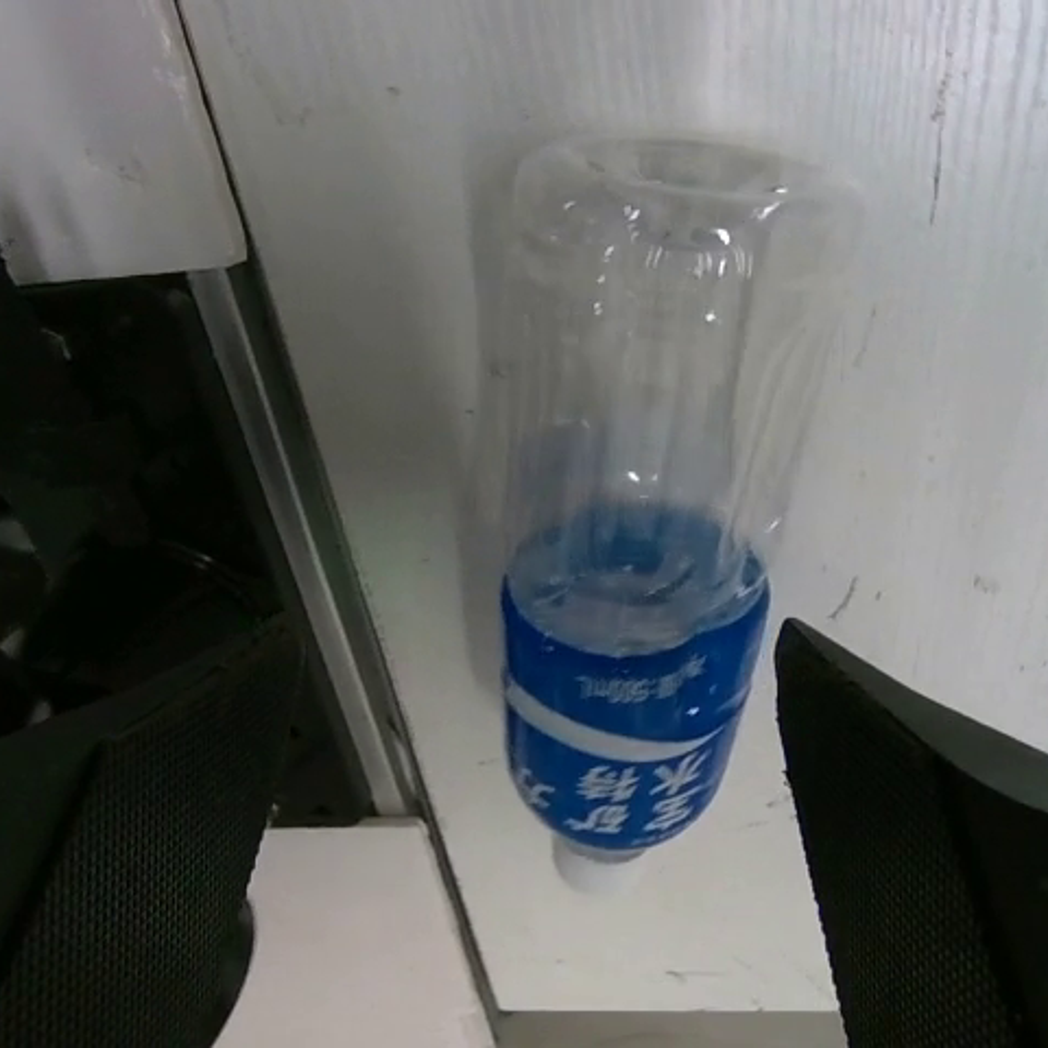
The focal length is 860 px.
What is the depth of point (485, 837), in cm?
32.2
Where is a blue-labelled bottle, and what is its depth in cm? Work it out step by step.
Location: (673, 267)
Edge pixels: (548, 823), (701, 144)
Size in the image = √((701 − 548)² + (823 − 144)²) = 696 px
True size ≈ 16.4 cm
Depth = focal length × true size ÷ size in the image = 860 × 16.4 ÷ 696 = 20.3 cm
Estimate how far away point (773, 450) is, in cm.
22.3
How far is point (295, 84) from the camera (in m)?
0.181
